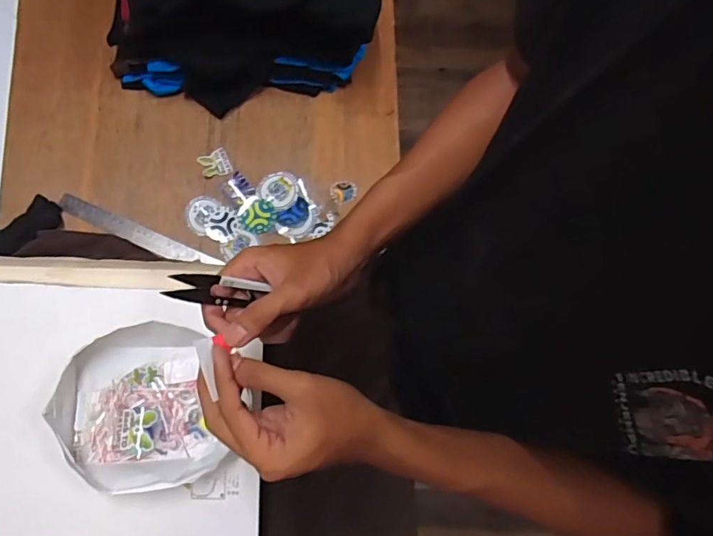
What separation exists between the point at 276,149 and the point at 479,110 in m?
0.402

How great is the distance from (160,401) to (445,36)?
165.8 centimetres

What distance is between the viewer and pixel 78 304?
0.536 meters

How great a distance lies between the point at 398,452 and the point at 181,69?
25.07 inches

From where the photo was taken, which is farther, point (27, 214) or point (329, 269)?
point (27, 214)

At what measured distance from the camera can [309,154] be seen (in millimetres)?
791

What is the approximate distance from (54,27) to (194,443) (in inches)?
27.13

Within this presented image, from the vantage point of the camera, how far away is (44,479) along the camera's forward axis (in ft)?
1.652

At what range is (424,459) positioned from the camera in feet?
1.206

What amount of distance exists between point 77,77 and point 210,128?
23.2 centimetres

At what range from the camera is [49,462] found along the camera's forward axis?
19.94 inches

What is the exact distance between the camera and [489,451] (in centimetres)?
39.1

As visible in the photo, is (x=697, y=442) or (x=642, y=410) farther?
(x=642, y=410)

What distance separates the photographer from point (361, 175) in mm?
795

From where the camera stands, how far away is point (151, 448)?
1.669 ft

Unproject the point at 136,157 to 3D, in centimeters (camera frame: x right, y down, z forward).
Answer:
(-34.4, -17.2, 75.4)

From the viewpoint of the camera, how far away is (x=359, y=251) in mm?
423

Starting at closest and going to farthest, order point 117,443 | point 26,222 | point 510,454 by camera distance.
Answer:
point 510,454, point 117,443, point 26,222

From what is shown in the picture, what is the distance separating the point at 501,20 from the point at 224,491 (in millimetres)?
1838

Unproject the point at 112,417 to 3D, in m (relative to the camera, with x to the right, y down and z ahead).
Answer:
(-0.260, 0.159, 0.509)

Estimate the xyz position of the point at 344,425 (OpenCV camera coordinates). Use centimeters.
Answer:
(-1.0, 11.0, 35.5)

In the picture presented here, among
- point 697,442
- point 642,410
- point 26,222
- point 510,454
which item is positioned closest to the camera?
point 697,442

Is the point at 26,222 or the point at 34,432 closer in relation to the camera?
the point at 34,432
